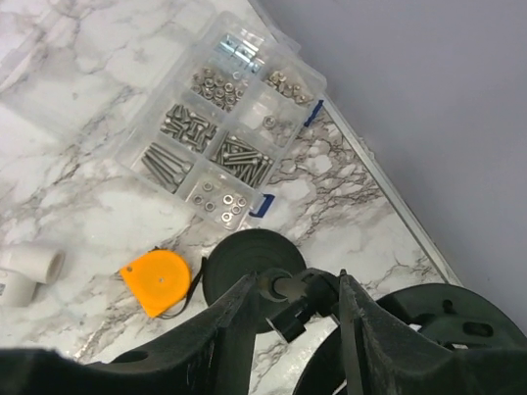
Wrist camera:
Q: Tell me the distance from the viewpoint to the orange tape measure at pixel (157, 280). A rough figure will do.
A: around 15 inches
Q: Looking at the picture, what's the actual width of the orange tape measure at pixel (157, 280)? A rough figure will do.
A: around 2 inches
